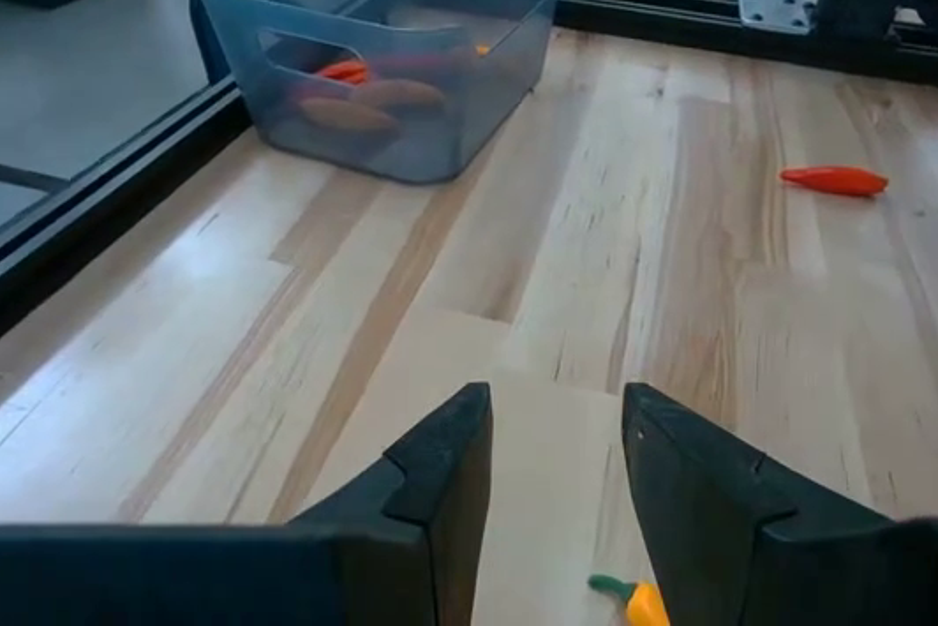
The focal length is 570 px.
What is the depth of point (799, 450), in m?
0.20
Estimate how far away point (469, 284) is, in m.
0.25
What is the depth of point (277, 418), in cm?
19.8
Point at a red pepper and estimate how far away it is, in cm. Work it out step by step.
Position in the image: (833, 178)
Edge pixels: (780, 173), (885, 185)
Apparent span = sqrt((885 - 780)^2 + (185 - 173)^2) = 106 px
Physical span: about 5.5 cm
Depth = focal length * physical span / apparent span = 570 * 5.5 / 106 = 29.6 cm
